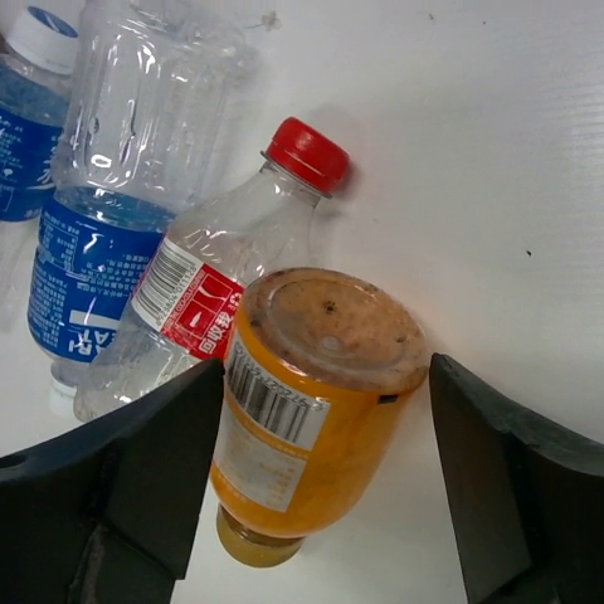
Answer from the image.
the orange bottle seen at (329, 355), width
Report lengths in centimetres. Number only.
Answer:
5.0
